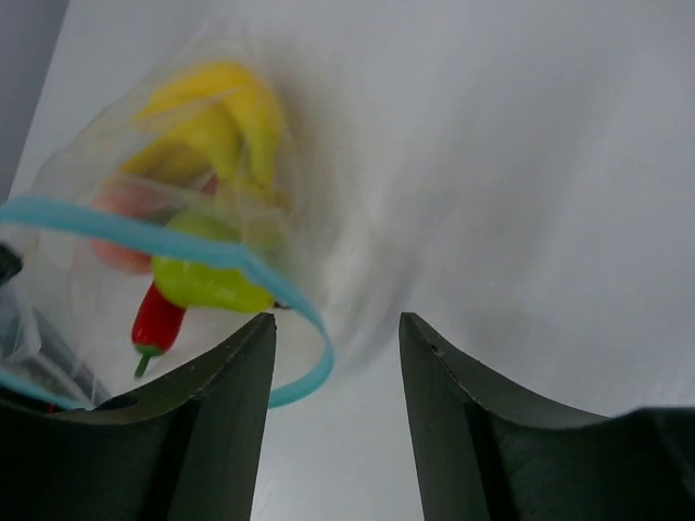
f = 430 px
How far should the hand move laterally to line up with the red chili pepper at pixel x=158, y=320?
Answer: Left: 13 centimeters.
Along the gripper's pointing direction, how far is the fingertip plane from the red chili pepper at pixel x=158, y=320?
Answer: Approx. 8 centimeters.
